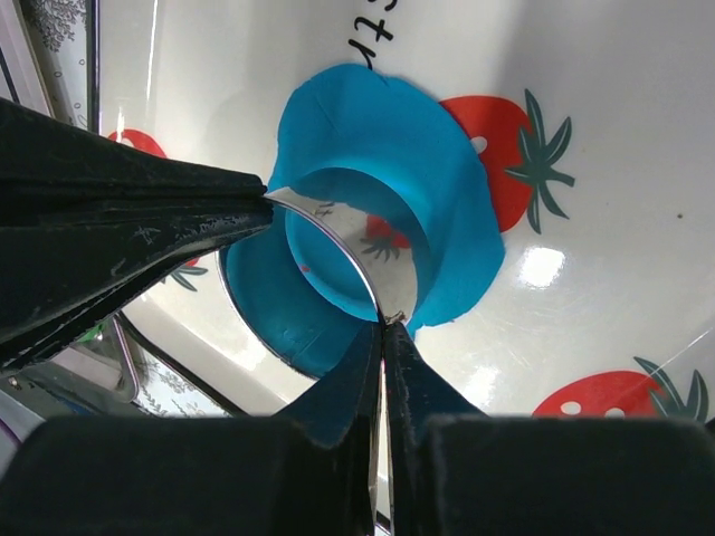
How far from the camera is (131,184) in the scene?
4.20 inches

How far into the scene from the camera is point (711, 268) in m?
0.135

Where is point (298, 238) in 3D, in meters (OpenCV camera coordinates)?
(-0.022, -0.011, 0.184)

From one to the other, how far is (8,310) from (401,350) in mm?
75

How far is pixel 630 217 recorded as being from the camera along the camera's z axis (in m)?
0.140

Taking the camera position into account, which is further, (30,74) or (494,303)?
(30,74)

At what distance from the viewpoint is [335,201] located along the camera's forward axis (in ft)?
0.492

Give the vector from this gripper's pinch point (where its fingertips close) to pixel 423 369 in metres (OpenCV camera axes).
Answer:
(0.006, 0.001, -0.047)

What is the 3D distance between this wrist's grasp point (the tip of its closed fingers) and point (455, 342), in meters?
0.056

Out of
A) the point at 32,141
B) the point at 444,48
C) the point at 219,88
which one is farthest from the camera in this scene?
the point at 219,88

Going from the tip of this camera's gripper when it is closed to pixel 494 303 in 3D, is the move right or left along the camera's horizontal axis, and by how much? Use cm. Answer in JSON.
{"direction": "right", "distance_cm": 4.3}

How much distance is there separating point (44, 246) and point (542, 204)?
132 mm

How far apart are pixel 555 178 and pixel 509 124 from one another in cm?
2.2

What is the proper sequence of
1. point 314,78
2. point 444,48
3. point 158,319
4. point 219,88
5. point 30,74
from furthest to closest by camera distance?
point 158,319, point 30,74, point 219,88, point 314,78, point 444,48

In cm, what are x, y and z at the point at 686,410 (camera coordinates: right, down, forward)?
(11.2, 4.9, 15.6)

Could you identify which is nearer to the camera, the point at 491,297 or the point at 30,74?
the point at 491,297

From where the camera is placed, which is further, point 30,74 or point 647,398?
point 30,74

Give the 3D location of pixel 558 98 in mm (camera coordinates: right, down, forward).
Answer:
(58, -49, 135)

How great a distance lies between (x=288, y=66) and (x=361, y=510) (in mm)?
153

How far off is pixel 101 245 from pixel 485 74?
0.112 metres

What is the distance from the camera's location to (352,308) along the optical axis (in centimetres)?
18.8

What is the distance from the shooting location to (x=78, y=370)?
372 mm

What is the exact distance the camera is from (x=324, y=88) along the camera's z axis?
0.554 feet

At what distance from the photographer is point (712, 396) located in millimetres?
150

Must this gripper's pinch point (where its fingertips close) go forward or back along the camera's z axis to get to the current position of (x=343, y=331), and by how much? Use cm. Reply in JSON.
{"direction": "forward", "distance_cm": 3.8}

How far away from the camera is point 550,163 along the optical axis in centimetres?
14.4

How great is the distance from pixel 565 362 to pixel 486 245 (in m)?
0.054
